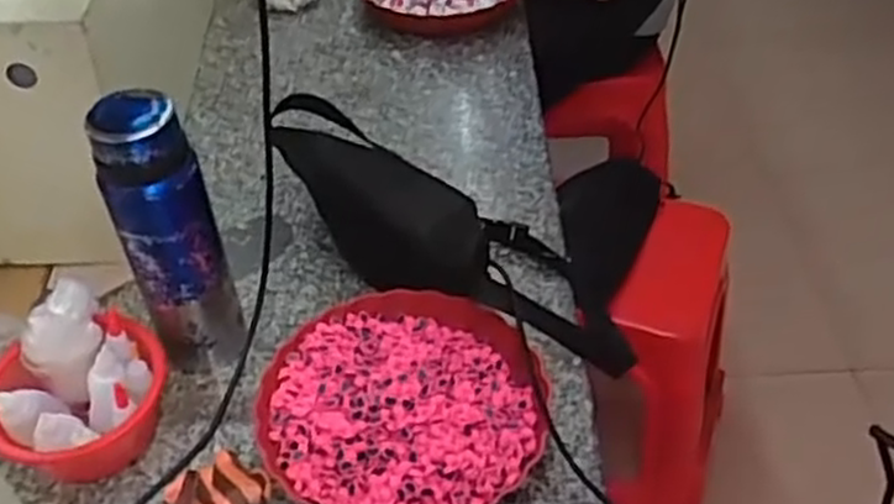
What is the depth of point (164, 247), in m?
0.75
